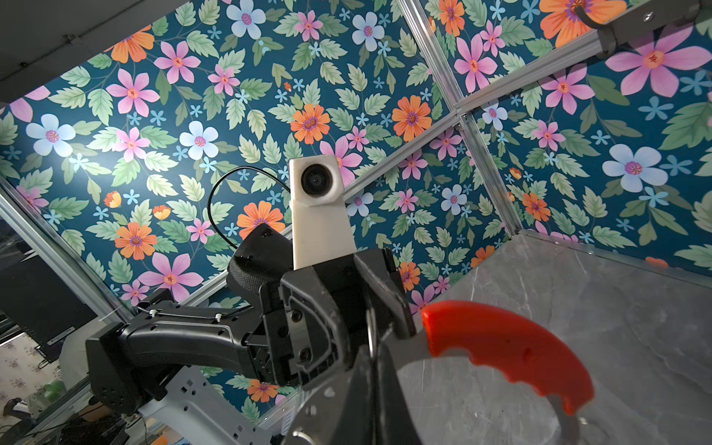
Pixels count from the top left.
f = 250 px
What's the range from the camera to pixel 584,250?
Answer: Estimated at 0.577m.
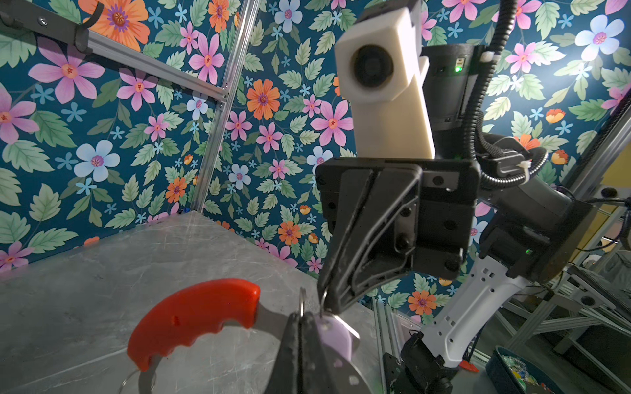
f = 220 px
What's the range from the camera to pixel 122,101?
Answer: Estimated at 0.473m.
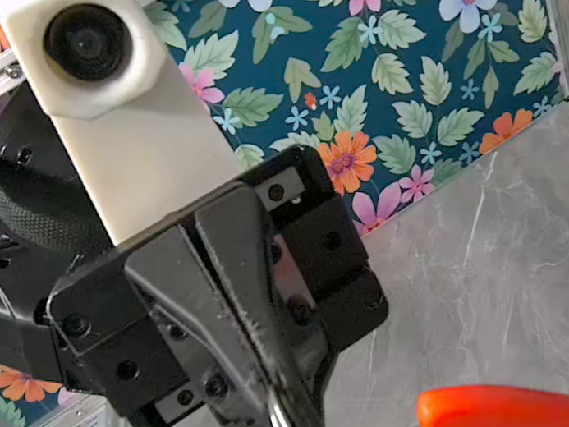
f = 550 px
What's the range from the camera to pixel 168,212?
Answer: Estimated at 0.204m.
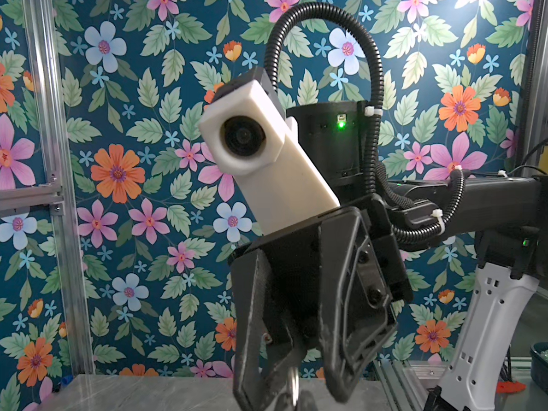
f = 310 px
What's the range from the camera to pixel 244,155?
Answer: Estimated at 0.158m.
